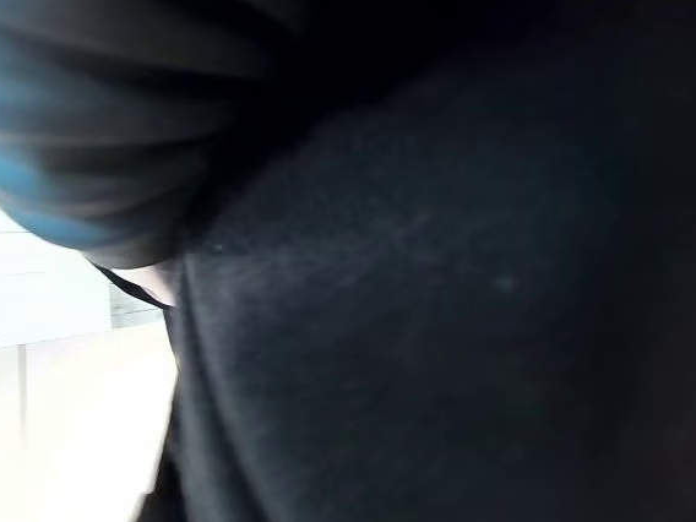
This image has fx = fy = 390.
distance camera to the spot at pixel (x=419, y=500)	0.062 m
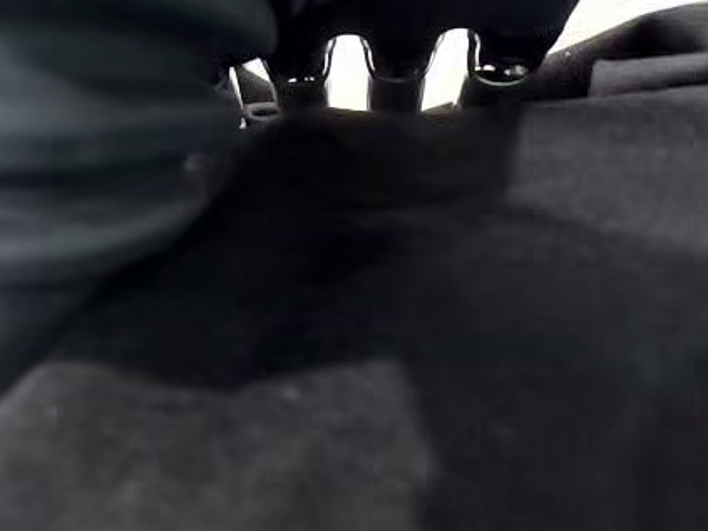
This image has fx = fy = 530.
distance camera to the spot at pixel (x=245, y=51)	0.069 m
